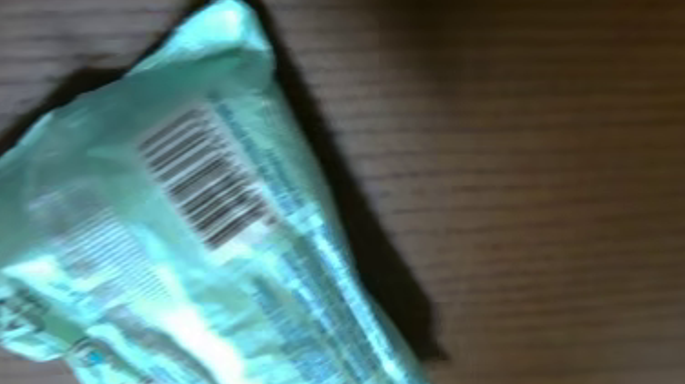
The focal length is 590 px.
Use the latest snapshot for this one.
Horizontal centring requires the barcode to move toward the right.
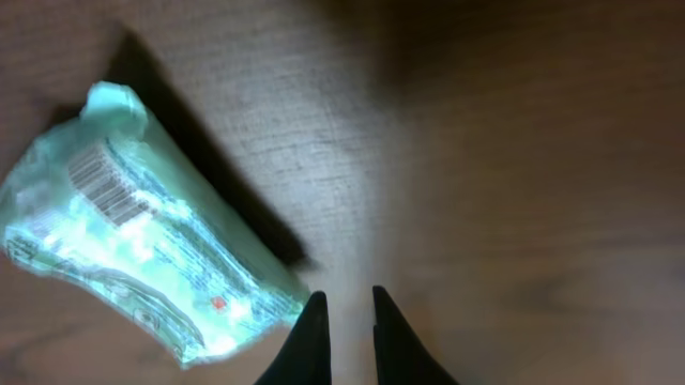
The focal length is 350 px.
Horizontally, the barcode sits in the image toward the left.
